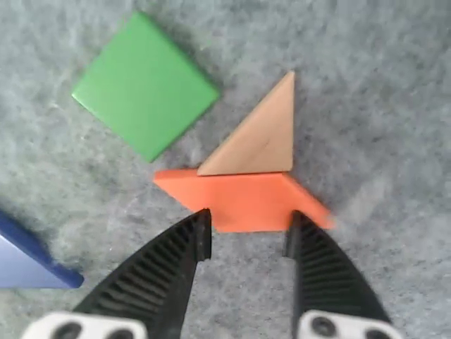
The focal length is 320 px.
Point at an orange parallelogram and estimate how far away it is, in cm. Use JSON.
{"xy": [243, 195], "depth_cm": 13.0}
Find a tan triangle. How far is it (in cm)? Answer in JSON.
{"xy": [257, 145], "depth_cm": 12.1}
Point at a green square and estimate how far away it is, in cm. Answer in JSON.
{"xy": [144, 85], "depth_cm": 11.2}
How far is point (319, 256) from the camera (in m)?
0.10
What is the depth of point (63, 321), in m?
0.07
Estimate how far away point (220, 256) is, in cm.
15.1
